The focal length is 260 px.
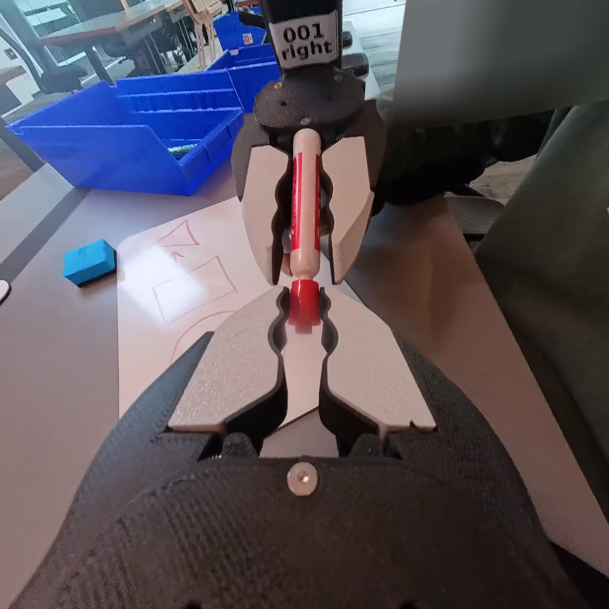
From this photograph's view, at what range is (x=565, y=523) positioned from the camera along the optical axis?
14.5 centimetres

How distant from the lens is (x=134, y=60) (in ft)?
9.83

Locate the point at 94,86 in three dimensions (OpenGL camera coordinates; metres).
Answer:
(-0.389, 0.404, -0.475)

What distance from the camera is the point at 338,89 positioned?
0.17 metres

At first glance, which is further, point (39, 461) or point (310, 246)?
point (39, 461)

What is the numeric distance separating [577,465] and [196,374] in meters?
0.23

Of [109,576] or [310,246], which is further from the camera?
[310,246]

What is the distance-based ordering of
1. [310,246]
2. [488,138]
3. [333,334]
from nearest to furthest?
[333,334] → [310,246] → [488,138]

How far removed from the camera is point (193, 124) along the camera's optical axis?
502 mm

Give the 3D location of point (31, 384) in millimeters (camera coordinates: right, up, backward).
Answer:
(-257, -76, -241)

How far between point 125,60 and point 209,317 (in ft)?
16.86

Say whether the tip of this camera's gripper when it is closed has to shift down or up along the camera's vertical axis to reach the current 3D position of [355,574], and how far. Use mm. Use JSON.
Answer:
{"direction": "down", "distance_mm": 50}

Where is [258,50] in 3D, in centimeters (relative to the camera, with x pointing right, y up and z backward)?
(-12.0, 66.7, -67.2)

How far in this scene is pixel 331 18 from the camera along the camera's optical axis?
14.4 cm

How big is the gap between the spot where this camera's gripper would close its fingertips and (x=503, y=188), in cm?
184.7

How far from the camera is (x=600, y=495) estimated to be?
0.15 metres

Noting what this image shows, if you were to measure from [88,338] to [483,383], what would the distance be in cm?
36.8

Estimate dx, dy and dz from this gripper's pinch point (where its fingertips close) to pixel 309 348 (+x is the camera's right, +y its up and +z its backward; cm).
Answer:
(0.4, -4.8, -8.3)

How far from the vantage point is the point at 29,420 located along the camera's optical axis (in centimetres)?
22.0

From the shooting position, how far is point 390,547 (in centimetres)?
4.2

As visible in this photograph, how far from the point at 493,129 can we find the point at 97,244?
488 mm

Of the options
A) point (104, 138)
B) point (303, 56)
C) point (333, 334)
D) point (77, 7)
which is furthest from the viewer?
point (77, 7)

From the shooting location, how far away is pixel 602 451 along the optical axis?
6.13 inches

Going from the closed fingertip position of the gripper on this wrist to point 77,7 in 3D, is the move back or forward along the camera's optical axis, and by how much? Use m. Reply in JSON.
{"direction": "forward", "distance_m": 3.328}

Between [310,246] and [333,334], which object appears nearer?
[333,334]

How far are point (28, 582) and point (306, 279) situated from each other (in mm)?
253

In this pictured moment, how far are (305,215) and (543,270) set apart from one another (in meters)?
0.20
